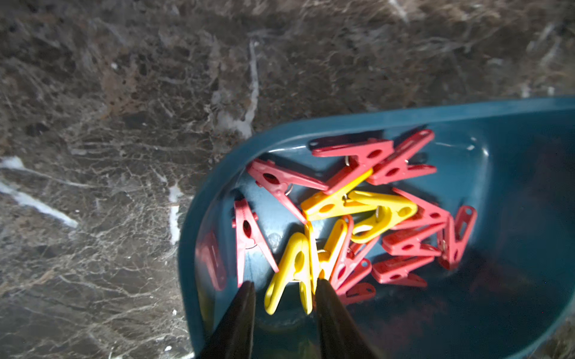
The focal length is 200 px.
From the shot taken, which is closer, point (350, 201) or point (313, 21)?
point (313, 21)

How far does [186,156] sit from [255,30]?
0.080 meters

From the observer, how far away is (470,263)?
186 millimetres

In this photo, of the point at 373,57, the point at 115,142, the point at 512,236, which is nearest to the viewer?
the point at 115,142

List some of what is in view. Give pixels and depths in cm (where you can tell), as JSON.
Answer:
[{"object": "storage box", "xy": [404, 115]}, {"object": "yellow clothespin", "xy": [288, 270], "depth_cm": 14.1}]

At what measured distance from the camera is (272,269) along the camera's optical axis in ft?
0.491

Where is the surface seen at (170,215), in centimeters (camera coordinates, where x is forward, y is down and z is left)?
(13.0, 2.5, 7.2)

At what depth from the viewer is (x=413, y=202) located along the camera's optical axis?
0.153 m

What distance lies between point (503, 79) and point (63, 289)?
35.0 cm

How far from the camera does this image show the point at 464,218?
0.178m

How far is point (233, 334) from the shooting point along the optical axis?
0.064 metres

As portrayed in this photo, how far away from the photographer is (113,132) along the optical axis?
0.113 metres

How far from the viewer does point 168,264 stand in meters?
0.138

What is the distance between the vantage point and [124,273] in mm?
133

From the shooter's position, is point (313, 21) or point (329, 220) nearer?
point (313, 21)

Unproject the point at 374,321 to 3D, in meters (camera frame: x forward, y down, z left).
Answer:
(0.162, 0.111, -0.074)

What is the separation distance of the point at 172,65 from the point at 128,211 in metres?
0.086

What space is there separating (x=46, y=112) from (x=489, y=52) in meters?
0.292
